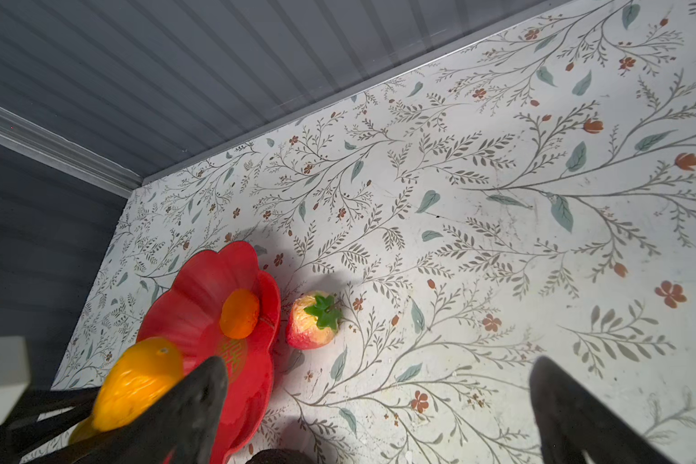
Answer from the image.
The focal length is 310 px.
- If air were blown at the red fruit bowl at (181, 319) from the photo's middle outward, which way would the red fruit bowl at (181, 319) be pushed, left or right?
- left
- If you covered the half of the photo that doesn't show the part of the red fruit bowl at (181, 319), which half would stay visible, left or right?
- left
